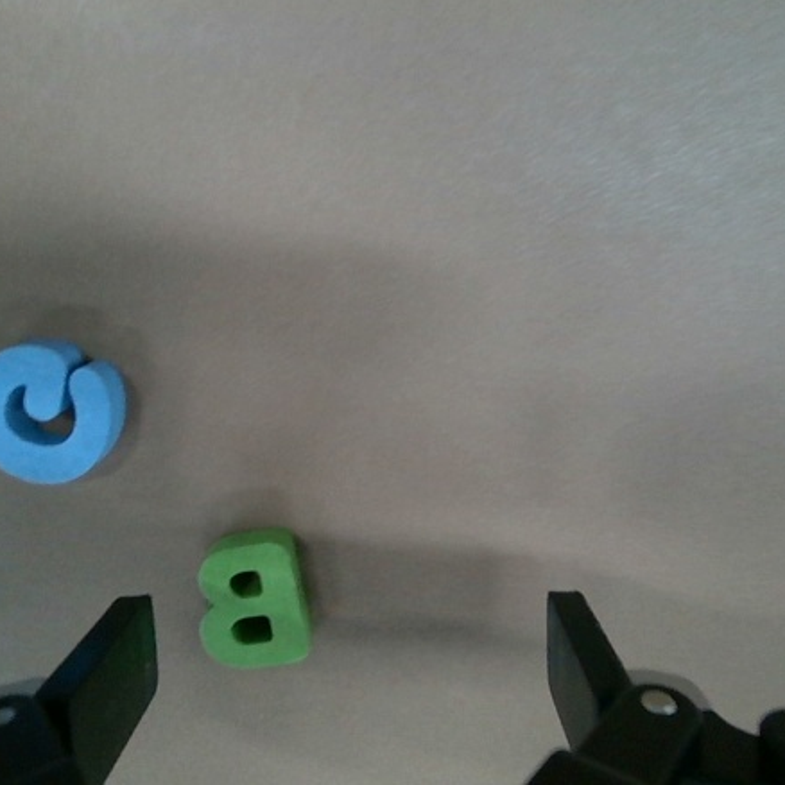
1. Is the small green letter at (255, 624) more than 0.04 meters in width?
Nope.
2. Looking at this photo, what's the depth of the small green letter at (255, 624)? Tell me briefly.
The small green letter at (255, 624) lies at roughly 0.168 meters from the camera.
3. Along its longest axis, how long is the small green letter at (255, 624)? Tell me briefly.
From one end to the other, the small green letter at (255, 624) is roughly 0.032 meters.
